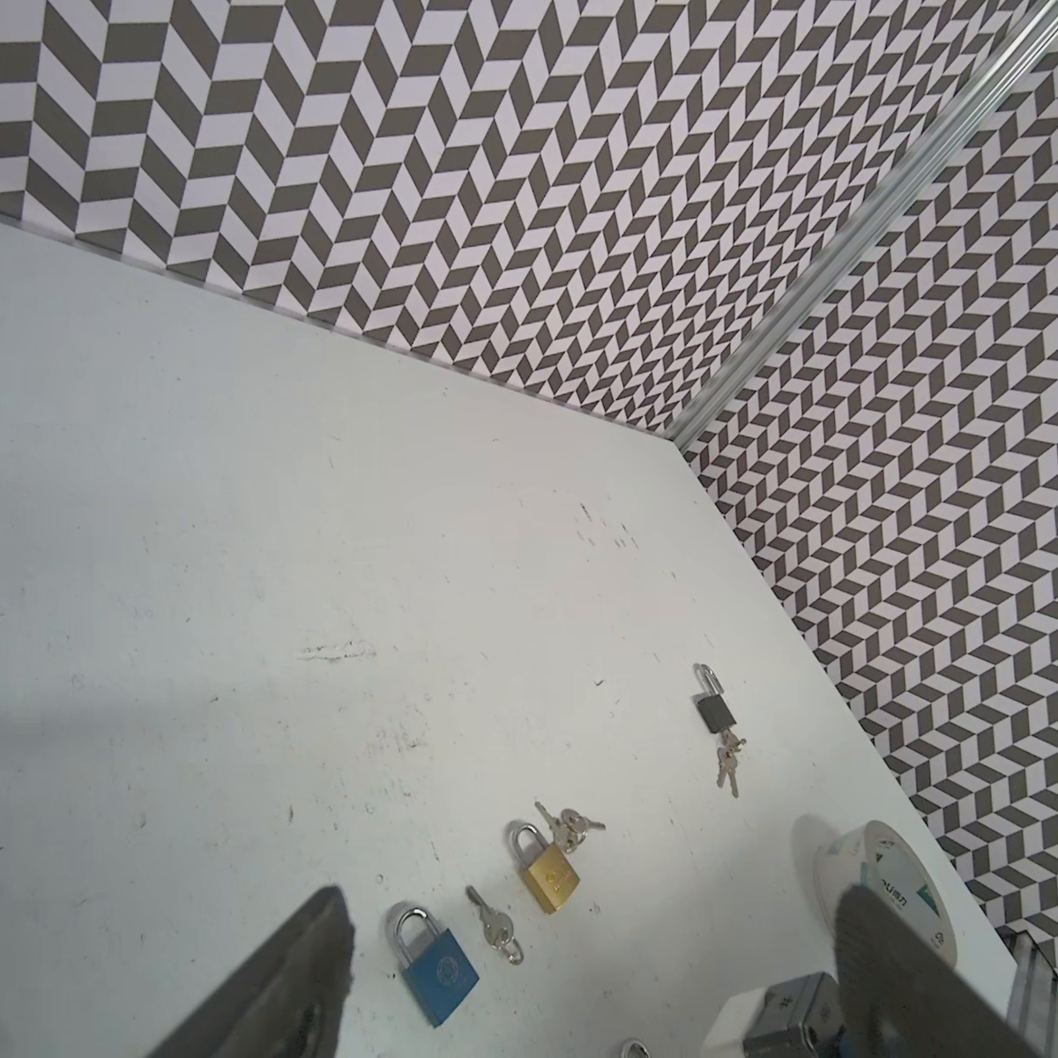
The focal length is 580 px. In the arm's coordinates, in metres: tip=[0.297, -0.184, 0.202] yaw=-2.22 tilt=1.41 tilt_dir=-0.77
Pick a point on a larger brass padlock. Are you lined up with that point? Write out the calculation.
Larger brass padlock: pixel (549, 875)
Where the gripper would land if lowered vertically: below the image
Error right in the image ≈ 0.107 m
Error up in the image ≈ 0.110 m
Image right, in the arm's axes = (cos(yaw), sin(yaw)) = (cos(-2.22), sin(-2.22)) = (-0.605, -0.797)
Image up, in the arm's axes = (-sin(yaw), cos(yaw)) = (0.797, -0.605)
Move = error right × image right + error up × image up = 0.107 × (-0.605, -0.797) + 0.110 × (0.797, -0.605) = (0.023, -0.152) m
Goal = tip + move = (0.297, -0.184) + (0.023, -0.152) = (0.320, -0.336) m
Length of the move = √(0.023² + (-0.152)²) = 0.154 m
Lined up (within 0.02 m)? 0.154 ≥ 0.02, so no
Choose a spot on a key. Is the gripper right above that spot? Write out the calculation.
Key: pixel (496, 923)
Where the gripper would land if lowered vertically: below the image
Error right in the image ≈ 0.082 m
Error up in the image ≈ 0.085 m
Image right, in the arm's axes = (cos(yaw), sin(yaw)) = (cos(-2.22), sin(-2.22)) = (-0.605, -0.797)
Image up, in the arm's axes = (-sin(yaw), cos(yaw)) = (0.797, -0.605)
Move = error right × image right + error up × image up = 0.082 × (-0.605, -0.797) + 0.085 × (0.797, -0.605) = (0.018, -0.117) m
Goal = tip + move = (0.297, -0.184) + (0.018, -0.117) = (0.315, -0.301) m
Length of the move = √(0.018² + (-0.117)²) = 0.118 m
Lined up (within 0.02 m)? 0.118 ≥ 0.02, so no
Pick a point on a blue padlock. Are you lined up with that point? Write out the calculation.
Blue padlock: pixel (438, 975)
Where the gripper would land if lowered vertically: below the image
Error right in the image ≈ 0.054 m
Error up in the image ≈ 0.056 m
Image right, in the arm's axes = (cos(yaw), sin(yaw)) = (cos(-2.22), sin(-2.22)) = (-0.605, -0.797)
Image up, in the arm's axes = (-sin(yaw), cos(yaw)) = (0.797, -0.605)
Move = error right × image right + error up × image up = 0.054 × (-0.605, -0.797) + 0.056 × (0.797, -0.605) = (0.012, -0.077) m
Goal = tip + move = (0.297, -0.184) + (0.012, -0.077) = (0.309, -0.261) m
Length of the move = √(0.012² + (-0.077)²) = 0.078 m
Lined up (within 0.02 m)? 0.078 ≥ 0.02, so no
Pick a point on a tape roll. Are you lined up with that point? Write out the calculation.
Tape roll: pixel (867, 857)
Where the gripper would land if lowered vertically: below the image
Error right in the image ≈ 0.368 m
Error up in the image ≈ 0.188 m
Image right, in the arm's axes = (cos(yaw), sin(yaw)) = (cos(-2.22), sin(-2.22)) = (-0.605, -0.797)
Image up, in the arm's axes = (-sin(yaw), cos(yaw)) = (0.797, -0.605)
Move = error right × image right + error up × image up = 0.368 × (-0.605, -0.797) + 0.188 × (0.797, -0.605) = (-0.073, -0.407) m
Goal = tip + move = (0.297, -0.184) + (-0.073, -0.407) = (0.224, -0.591) m
Length of the move = √((-0.073)² + (-0.407)²) = 0.413 m
Lined up (within 0.02 m)? 0.413 ≥ 0.02, so no
